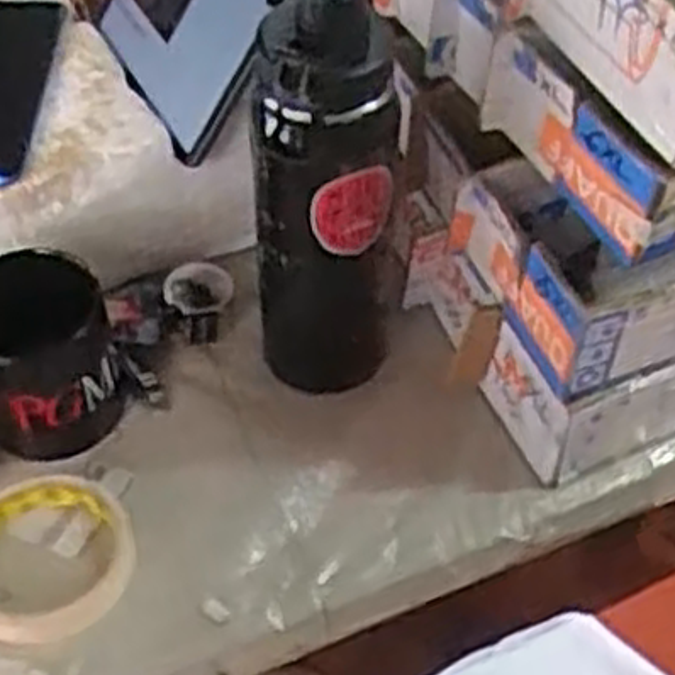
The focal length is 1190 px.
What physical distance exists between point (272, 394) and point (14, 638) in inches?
8.02

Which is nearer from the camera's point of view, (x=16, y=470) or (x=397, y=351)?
(x=16, y=470)

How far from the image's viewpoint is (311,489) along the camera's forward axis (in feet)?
2.371

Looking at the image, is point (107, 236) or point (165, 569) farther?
point (107, 236)

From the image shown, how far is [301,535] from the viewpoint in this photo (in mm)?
703

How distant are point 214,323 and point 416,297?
0.135 m

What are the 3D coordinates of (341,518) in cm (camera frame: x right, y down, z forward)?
(0.3, 10.4, 71.1)

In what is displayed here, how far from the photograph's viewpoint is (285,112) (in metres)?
0.587

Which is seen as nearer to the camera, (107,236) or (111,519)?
(111,519)

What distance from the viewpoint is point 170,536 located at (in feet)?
2.348

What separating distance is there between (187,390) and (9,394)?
11.7cm

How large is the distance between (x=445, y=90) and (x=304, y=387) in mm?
209

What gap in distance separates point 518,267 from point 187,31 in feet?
0.900

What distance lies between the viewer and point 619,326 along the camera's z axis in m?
0.624

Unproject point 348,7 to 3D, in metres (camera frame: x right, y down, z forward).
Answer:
(0.005, -0.161, 0.573)

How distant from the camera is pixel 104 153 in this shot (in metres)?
0.763

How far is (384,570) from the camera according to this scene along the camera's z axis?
698mm

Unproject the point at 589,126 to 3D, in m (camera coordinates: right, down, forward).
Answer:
(0.127, -0.106, 0.587)

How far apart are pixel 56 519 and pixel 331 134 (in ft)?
0.940

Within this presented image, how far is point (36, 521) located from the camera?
2.389 feet

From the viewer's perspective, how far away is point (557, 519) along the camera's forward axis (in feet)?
2.402
